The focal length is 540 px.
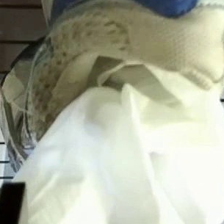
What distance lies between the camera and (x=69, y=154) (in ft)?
0.637

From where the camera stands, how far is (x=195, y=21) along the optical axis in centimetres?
18.9

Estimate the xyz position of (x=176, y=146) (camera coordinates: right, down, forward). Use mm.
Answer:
(24, 13, 204)

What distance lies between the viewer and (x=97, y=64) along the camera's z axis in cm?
19.9

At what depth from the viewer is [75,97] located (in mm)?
211

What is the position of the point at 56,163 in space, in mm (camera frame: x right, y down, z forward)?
(-20, 19, 193)

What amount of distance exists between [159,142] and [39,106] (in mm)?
60

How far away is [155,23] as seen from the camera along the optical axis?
0.187 m

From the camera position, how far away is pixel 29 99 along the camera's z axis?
246mm

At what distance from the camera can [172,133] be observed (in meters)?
0.202

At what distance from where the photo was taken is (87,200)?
191mm

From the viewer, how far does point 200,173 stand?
8.24 inches

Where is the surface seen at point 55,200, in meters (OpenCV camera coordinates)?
(-0.020, 0.031, 0.187)
